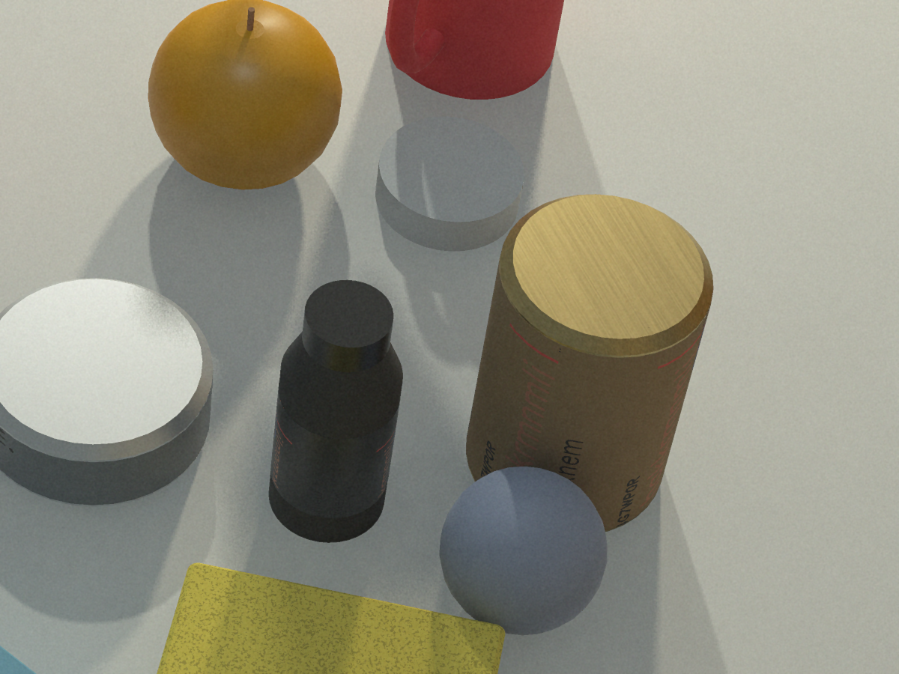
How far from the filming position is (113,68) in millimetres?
1106

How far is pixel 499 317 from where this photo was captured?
91.9 cm

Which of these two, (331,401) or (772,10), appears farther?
(772,10)

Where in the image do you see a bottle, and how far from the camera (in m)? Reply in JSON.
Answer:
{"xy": [336, 415], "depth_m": 0.908}

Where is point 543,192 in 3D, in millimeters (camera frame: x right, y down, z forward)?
(38, -58, 1087)

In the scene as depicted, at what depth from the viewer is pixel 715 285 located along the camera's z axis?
106.4cm

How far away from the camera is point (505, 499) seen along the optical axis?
91.2 cm

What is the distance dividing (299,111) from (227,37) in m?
0.039

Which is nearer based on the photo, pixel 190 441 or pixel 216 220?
pixel 190 441

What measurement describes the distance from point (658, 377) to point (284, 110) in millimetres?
202

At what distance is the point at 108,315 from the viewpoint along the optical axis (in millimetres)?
974

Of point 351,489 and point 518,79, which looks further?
point 518,79

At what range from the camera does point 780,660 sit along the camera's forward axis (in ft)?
3.118

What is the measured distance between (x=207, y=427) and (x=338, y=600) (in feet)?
0.322

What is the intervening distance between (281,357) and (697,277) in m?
0.181

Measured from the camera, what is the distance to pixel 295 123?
3.369 feet

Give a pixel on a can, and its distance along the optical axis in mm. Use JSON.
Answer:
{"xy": [100, 392], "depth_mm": 950}

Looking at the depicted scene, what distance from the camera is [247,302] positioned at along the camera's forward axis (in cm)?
103.2

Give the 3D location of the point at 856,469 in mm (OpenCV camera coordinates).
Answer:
(154, 50, 1011)
